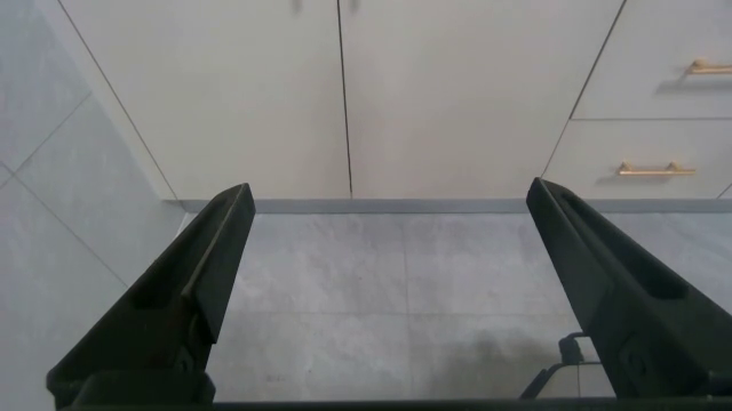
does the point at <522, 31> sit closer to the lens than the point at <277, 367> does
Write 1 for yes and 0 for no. 1
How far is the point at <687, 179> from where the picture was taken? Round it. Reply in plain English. The depth of the point at <687, 179> is 0.85 m.
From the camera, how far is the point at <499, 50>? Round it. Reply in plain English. The scene depth at the point at <499, 50> is 0.61 m.
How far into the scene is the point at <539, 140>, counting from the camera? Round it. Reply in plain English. From the viewpoint of this photo, the point at <539, 140> is 0.76 m away.
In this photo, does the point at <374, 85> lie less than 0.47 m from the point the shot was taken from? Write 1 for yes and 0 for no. 0
